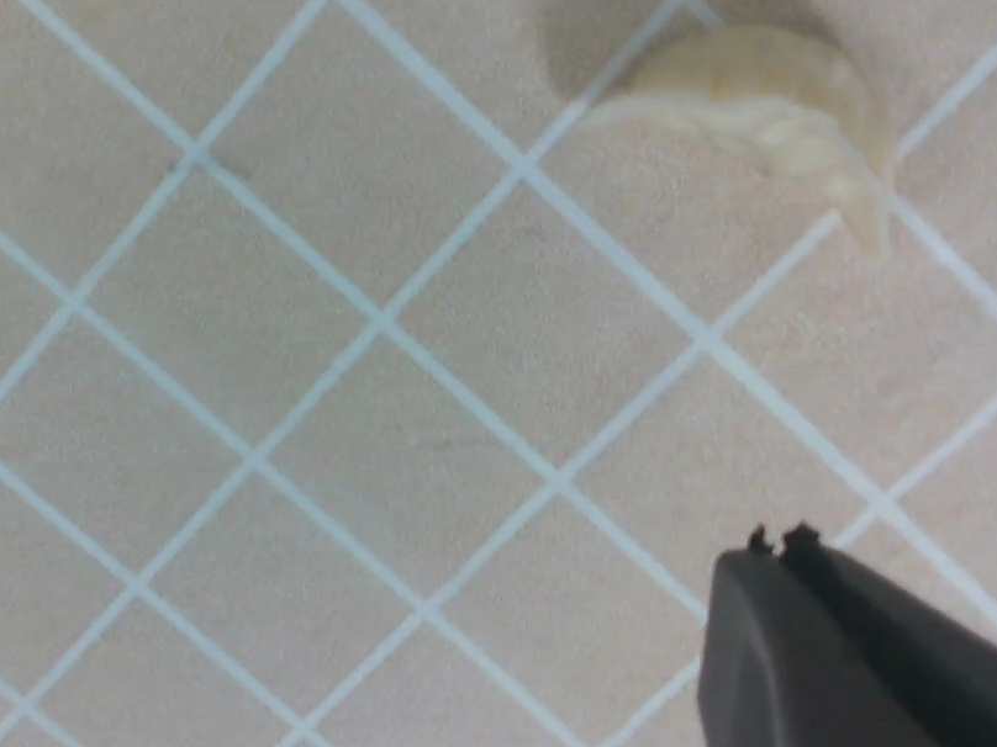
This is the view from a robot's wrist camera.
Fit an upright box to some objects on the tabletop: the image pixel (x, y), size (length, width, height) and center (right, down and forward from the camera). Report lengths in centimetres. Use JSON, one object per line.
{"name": "yellow crescent-shaped object", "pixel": [791, 105], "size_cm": [5.4, 2.6, 2.9], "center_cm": [4.5, -4.4, 20.1]}

